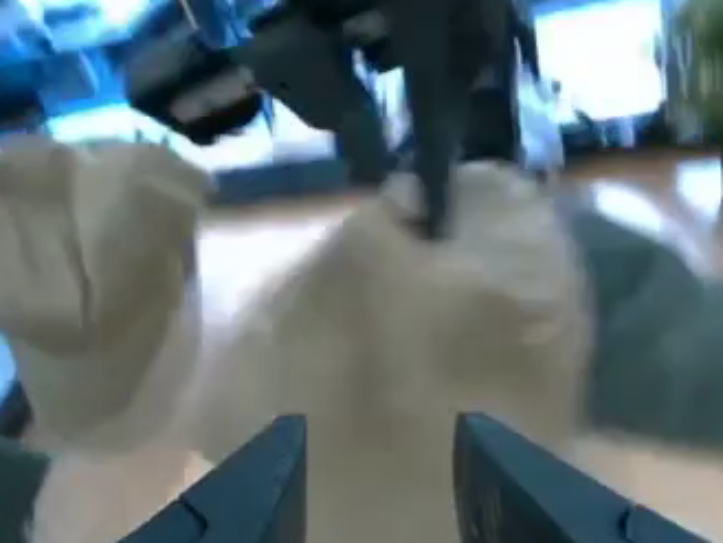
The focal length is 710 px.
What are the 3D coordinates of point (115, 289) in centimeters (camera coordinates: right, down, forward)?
(-15.5, 1.1, 43.7)

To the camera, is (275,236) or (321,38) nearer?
(321,38)

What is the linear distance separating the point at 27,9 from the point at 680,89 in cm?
220.5

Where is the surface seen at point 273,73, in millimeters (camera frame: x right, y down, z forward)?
(-31, -68, 250)

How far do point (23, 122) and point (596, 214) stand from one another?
9.224ft

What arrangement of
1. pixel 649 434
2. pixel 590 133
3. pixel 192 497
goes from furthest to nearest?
pixel 590 133
pixel 649 434
pixel 192 497

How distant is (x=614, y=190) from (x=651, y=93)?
12.2 centimetres

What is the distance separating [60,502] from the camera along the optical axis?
457mm

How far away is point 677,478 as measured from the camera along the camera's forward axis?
389 mm

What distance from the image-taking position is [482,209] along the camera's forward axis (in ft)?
0.815

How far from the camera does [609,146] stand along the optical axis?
0.673m

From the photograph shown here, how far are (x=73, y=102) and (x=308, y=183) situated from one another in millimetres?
2511

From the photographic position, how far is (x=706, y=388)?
1.306ft

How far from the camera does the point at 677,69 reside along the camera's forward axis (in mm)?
511

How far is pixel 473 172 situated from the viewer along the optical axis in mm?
262

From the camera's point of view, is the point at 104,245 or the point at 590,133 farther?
the point at 590,133

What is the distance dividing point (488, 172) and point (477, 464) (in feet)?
0.610

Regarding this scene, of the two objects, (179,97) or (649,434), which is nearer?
(179,97)

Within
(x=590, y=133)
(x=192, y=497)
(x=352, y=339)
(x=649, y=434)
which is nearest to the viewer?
(x=192, y=497)

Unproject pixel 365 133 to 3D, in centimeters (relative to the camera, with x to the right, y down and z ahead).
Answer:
(0.1, -4.6, 24.6)

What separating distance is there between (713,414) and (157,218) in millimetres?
342

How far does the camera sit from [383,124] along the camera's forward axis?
262mm

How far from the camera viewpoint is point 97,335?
0.447m
